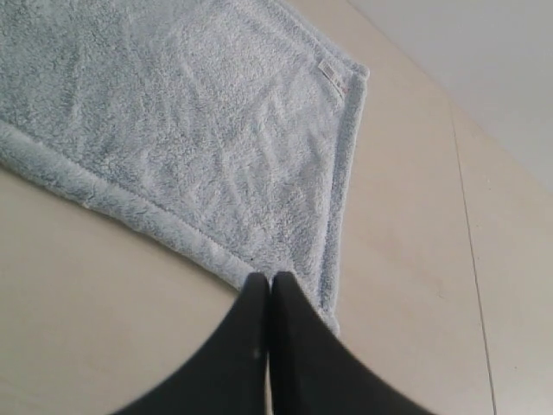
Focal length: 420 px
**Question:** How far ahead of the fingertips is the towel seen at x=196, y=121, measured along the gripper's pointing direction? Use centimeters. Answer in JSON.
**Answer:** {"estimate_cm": 21.2}

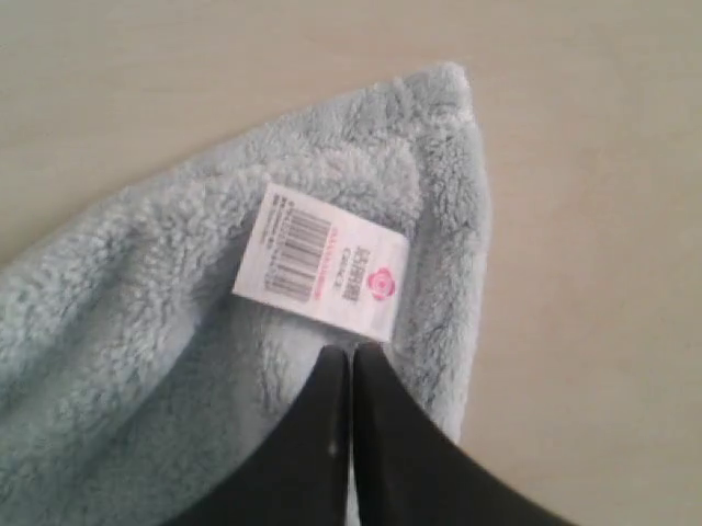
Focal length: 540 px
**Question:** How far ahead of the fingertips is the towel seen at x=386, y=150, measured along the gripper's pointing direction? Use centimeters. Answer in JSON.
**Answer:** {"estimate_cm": 5.4}

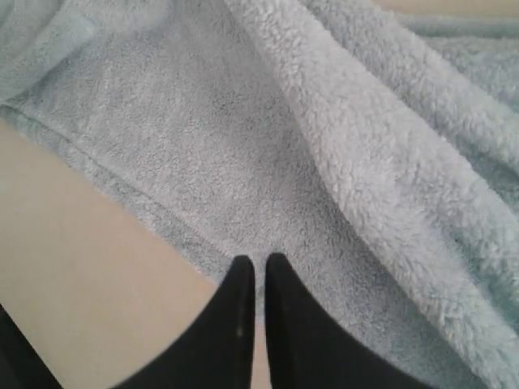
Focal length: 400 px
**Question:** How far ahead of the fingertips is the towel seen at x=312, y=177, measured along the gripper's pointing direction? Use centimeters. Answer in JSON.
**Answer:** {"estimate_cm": 9.3}

